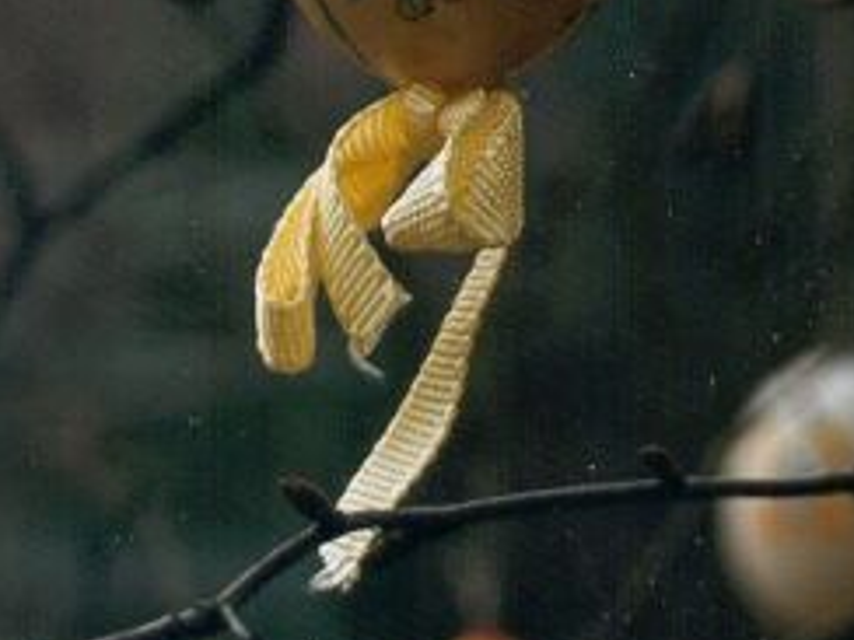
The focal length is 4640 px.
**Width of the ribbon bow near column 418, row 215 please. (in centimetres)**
2.5

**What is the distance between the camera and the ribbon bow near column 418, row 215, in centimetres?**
49.9

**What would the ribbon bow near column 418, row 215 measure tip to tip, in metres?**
0.055

